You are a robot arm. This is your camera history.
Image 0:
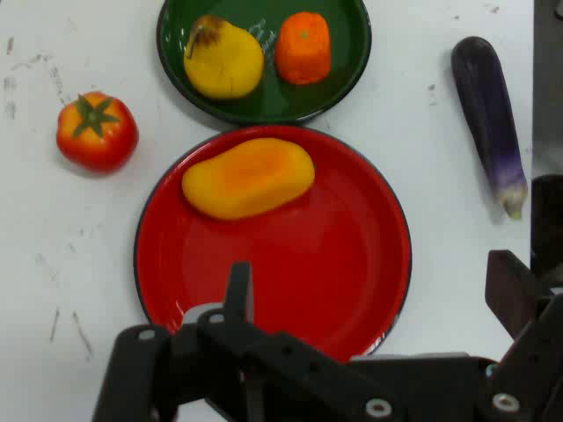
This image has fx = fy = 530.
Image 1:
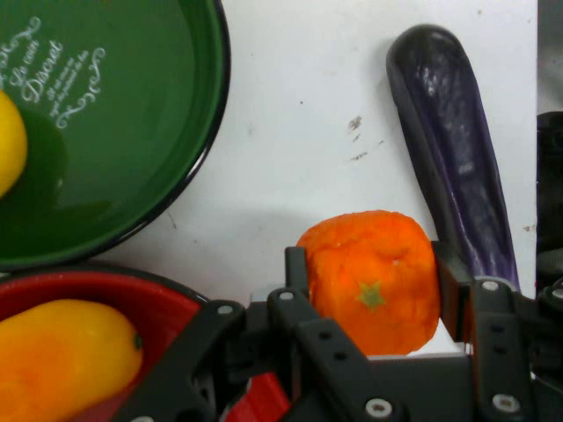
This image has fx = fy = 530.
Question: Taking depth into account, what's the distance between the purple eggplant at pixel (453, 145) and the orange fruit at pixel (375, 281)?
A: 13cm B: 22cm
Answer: A

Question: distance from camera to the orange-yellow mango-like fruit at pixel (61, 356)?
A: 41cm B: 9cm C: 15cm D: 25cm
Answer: D

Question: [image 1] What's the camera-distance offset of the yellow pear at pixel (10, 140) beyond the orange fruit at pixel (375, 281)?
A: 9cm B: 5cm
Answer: A

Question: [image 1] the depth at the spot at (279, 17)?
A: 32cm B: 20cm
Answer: A

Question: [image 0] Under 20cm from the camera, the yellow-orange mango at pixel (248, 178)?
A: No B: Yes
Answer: A

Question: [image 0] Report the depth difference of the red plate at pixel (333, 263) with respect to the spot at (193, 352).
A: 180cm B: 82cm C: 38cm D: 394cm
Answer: C

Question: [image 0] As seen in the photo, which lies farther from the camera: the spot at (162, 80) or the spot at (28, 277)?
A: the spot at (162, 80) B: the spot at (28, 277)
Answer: A

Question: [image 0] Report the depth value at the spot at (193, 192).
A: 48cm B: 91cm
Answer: A

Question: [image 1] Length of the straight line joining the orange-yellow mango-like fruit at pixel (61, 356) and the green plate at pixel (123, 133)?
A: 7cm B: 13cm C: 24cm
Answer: B

